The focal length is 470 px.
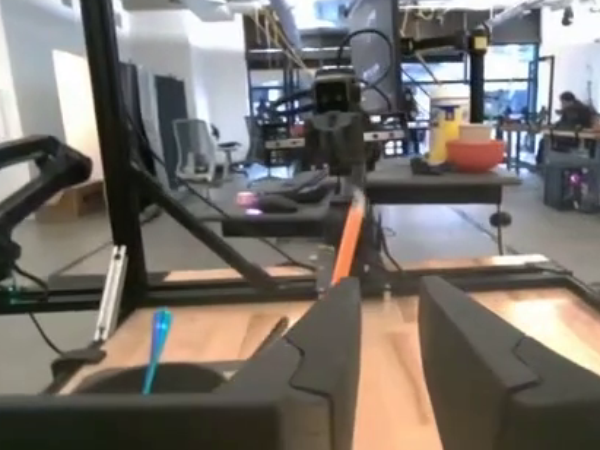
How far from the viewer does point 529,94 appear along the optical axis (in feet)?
16.64

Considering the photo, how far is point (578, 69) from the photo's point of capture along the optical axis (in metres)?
4.89

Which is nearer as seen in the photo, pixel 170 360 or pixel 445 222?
pixel 170 360

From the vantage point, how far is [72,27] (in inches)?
219.76

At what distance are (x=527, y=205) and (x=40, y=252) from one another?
15.447ft

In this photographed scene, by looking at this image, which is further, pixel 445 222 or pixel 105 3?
pixel 445 222

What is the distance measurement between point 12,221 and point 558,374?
93.5 cm

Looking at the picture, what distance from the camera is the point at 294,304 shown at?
0.78m

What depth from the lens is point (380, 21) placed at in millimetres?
1125

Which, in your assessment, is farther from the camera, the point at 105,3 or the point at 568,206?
the point at 568,206

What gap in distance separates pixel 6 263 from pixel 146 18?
5.47 m

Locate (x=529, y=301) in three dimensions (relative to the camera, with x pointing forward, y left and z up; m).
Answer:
(0.718, -0.364, -0.122)

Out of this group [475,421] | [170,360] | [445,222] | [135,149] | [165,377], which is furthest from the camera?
[445,222]

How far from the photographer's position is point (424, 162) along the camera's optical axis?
121.6 cm

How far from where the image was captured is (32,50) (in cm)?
507.4

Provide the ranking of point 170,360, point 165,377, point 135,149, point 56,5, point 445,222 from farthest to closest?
1. point 56,5
2. point 445,222
3. point 135,149
4. point 170,360
5. point 165,377

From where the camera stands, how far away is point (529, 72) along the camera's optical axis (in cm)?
505.0

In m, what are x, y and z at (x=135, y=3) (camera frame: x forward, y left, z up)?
(5.522, 1.863, 2.524)

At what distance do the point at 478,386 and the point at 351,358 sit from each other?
2.0cm

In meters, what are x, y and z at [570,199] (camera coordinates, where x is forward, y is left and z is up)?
(4.509, -2.730, 0.257)

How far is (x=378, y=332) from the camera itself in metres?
0.66

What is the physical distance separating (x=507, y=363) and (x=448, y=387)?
0.079 feet

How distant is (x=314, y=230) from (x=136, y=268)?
1.471ft
